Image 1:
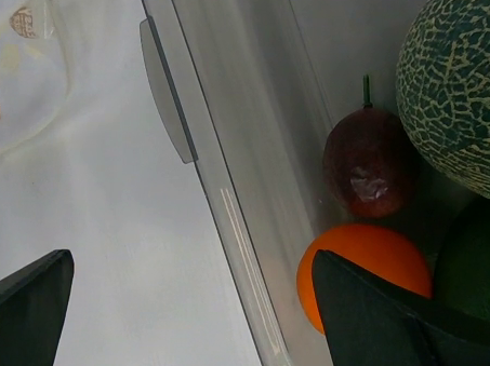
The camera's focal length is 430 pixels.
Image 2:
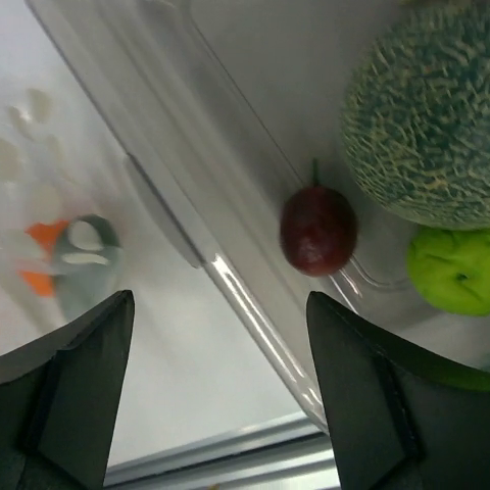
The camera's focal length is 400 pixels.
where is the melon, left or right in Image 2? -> right
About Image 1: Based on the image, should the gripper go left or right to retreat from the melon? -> left
